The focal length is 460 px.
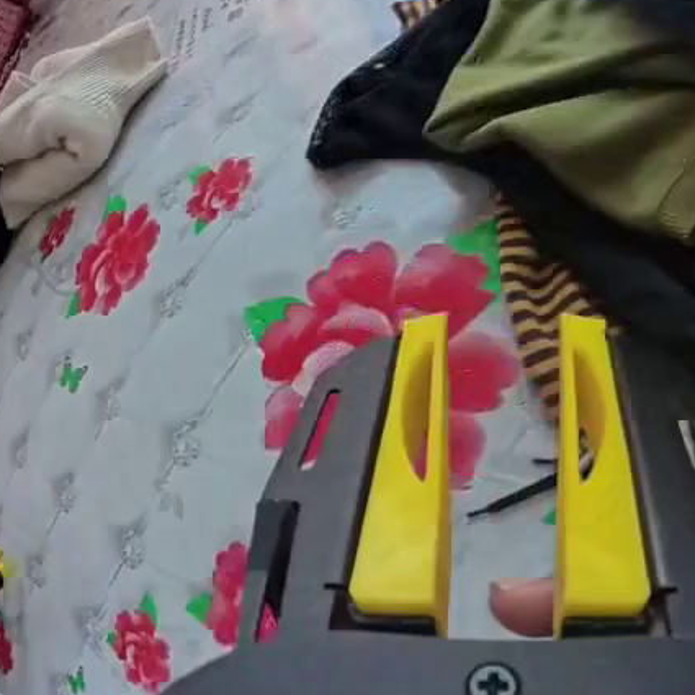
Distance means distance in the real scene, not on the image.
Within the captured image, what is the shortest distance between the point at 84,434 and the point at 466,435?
400 mm

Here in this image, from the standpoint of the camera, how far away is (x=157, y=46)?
609 millimetres

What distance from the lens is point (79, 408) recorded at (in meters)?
0.473

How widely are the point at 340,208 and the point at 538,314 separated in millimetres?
202

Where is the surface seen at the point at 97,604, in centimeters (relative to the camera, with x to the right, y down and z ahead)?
(-26.5, 24.9, 40.0)

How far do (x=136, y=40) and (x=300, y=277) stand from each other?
51.1 cm

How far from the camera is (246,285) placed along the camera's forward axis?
409mm

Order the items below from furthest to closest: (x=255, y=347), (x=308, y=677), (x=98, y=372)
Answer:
1. (x=98, y=372)
2. (x=255, y=347)
3. (x=308, y=677)

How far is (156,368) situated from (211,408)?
86mm

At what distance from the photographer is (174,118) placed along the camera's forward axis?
55.8 cm

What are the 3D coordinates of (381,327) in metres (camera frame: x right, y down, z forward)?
(0.024, -0.014, 0.334)

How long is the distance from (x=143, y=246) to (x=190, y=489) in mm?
272

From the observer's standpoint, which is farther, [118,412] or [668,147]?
[118,412]

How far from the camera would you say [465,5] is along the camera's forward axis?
33.7cm

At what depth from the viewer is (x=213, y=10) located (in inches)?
25.22

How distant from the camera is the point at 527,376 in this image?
0.924 feet

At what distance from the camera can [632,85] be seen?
0.745 feet

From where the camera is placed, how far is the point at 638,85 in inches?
8.82

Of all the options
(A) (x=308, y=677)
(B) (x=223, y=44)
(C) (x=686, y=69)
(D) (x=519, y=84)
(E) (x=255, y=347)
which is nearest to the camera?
(A) (x=308, y=677)

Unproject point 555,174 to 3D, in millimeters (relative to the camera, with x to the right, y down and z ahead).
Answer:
(122, -107, 247)

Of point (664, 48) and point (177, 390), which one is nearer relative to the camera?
point (664, 48)

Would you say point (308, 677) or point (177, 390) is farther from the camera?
point (177, 390)

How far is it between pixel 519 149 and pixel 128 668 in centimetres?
56.1
